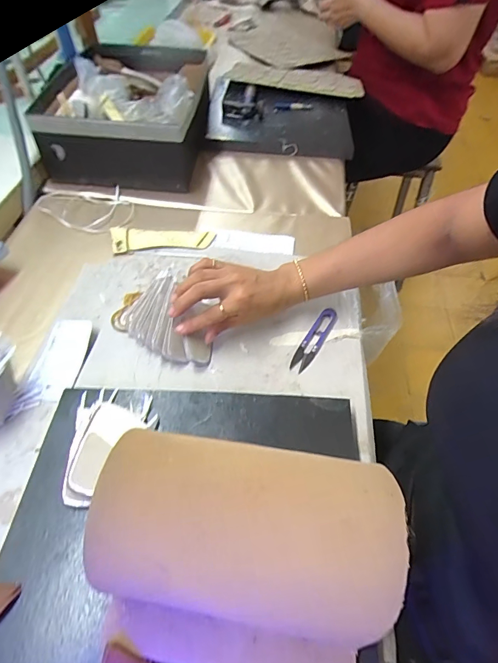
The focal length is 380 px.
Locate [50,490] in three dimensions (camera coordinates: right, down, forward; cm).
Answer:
(-18.0, 14.5, 34.4)

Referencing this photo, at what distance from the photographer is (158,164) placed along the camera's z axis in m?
0.625

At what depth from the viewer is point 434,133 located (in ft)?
3.284

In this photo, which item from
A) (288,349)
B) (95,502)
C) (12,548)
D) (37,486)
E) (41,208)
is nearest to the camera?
(95,502)

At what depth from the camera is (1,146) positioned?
2.416 ft

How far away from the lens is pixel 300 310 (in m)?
0.496

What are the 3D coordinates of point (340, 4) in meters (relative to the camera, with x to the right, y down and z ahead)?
(0.230, -0.826, 0.955)

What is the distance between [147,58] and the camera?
29.94 inches

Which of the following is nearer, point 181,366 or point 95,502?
point 95,502

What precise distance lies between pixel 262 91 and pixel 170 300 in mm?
634

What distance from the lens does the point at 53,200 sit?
62.9 cm

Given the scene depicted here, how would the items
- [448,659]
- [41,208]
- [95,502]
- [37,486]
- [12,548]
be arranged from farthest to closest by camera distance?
[41,208] → [37,486] → [12,548] → [448,659] → [95,502]

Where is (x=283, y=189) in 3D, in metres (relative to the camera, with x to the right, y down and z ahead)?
(0.062, -0.259, 0.690)

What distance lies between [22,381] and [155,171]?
39.8cm

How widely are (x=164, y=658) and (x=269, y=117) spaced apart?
854mm

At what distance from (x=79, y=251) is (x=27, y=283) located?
0.277ft

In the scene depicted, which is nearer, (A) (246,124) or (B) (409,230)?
(B) (409,230)

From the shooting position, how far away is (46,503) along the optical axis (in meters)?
0.337

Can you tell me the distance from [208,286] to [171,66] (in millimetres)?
624

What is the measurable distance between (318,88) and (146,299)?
0.694 m

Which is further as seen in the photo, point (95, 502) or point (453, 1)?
point (453, 1)

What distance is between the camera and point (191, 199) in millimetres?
653

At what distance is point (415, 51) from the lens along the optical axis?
0.920m
